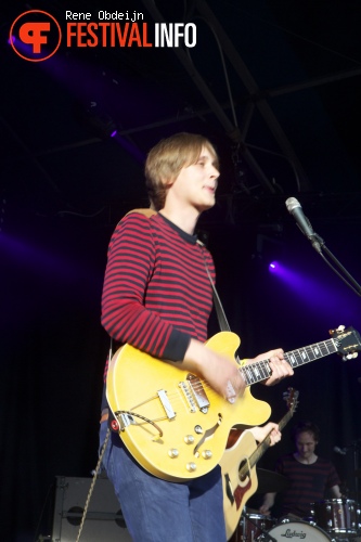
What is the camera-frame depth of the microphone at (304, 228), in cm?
312.1
